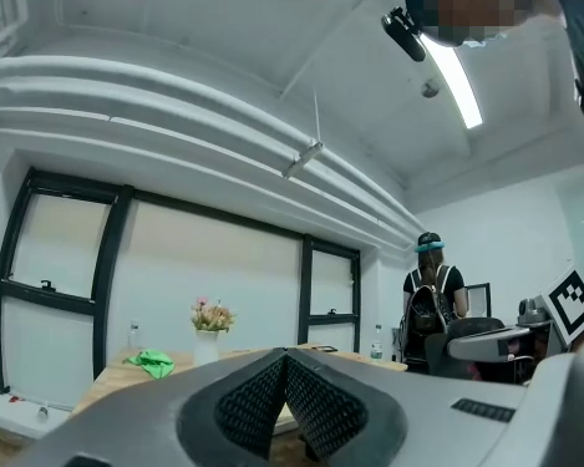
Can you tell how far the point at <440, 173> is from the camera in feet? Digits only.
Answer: 8.5
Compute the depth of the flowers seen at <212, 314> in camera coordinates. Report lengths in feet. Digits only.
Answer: 1.8
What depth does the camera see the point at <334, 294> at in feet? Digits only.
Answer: 7.0
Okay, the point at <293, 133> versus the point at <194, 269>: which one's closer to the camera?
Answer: point at <293, 133>
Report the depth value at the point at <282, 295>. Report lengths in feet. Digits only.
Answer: 5.8
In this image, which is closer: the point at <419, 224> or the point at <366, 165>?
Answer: point at <419, 224>
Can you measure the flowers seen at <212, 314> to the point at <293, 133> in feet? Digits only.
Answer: 3.5
